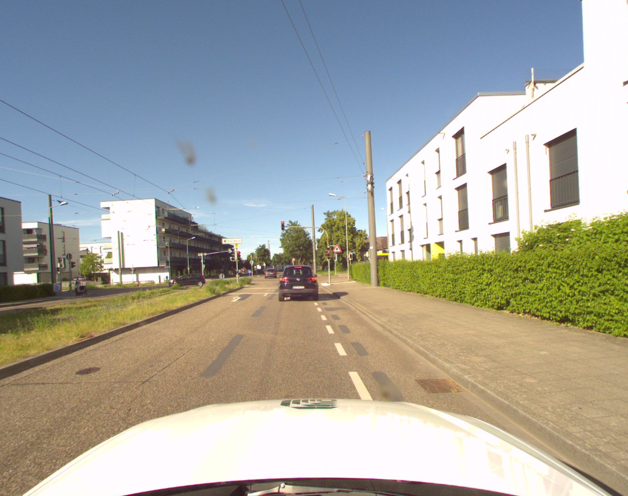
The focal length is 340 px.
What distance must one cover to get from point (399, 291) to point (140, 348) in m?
13.3

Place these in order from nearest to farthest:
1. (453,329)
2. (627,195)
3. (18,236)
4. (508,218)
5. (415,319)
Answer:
(453,329), (415,319), (627,195), (508,218), (18,236)

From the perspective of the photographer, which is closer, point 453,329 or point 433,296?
point 453,329

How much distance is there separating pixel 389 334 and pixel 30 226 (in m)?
84.0

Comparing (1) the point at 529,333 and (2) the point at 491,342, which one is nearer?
(2) the point at 491,342

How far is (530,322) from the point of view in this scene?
24.6 feet

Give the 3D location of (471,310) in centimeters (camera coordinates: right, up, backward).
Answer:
(437, -173, -964)

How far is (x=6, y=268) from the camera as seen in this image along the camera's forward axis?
30026mm

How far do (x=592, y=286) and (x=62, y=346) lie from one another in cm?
984

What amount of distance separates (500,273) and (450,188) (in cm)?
1192

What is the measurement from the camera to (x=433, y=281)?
539 inches

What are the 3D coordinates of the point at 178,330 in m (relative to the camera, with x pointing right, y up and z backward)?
(-3.34, -2.02, -8.28)

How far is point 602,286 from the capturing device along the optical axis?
604 centimetres

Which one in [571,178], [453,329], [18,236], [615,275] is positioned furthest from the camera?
[18,236]

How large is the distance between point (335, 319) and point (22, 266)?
3602 centimetres

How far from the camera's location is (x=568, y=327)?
22.0ft

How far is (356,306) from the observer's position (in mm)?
12268

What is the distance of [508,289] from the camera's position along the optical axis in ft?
28.8

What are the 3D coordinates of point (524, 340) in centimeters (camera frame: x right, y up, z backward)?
(358, -156, -589)

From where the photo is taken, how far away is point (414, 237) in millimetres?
25690

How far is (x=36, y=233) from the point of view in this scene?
67.7 m

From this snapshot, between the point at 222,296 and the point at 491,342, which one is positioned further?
the point at 222,296

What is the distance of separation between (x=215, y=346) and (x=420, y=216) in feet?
67.6
